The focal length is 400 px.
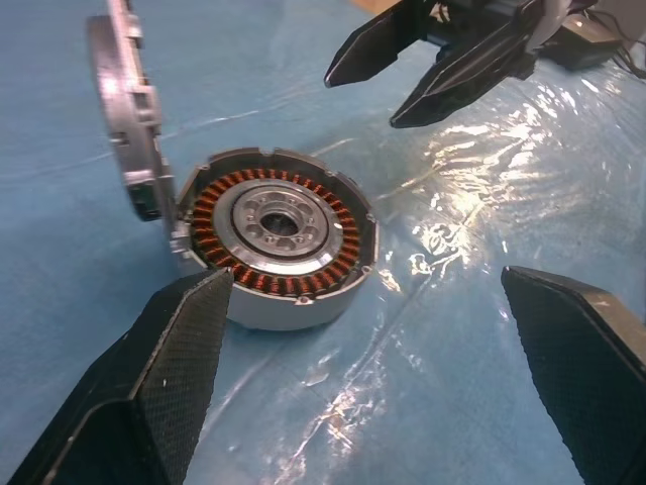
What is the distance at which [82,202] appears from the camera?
19.2cm

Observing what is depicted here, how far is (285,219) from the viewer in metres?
0.18

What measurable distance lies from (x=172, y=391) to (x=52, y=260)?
136 millimetres

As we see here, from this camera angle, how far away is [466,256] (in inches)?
9.59

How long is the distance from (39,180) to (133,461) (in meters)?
0.19

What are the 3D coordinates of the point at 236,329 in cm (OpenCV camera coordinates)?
(-3.7, 3.5, 17.0)

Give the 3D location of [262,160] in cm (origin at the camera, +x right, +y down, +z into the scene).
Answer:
(-3.1, -4.4, 20.3)

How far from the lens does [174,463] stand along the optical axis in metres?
0.07

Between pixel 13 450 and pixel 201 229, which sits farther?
pixel 201 229

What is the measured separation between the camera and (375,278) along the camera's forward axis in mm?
211

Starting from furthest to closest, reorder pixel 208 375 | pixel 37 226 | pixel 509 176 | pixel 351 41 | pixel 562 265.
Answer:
pixel 509 176, pixel 562 265, pixel 351 41, pixel 37 226, pixel 208 375

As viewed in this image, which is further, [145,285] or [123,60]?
[145,285]

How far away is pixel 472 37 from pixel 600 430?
18.5cm

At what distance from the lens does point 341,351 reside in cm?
17.6

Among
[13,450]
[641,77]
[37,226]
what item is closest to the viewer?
[13,450]

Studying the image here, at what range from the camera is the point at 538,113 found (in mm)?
446

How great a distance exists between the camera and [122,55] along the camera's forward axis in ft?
0.32

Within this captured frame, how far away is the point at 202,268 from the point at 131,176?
5.3 centimetres

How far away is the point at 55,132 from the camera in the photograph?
0.22 meters

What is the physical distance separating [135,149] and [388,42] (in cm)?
17.0

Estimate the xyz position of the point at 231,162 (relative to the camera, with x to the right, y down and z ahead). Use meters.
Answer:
(-0.045, -0.042, 0.194)

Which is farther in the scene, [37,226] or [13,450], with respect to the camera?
[37,226]

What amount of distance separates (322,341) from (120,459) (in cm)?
12.2
